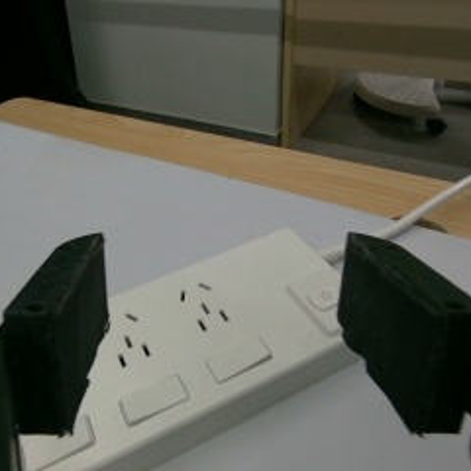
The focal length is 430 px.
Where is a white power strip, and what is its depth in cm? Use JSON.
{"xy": [220, 340], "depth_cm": 21.0}
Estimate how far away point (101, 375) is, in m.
0.202
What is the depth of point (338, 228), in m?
0.298
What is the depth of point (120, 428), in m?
0.181
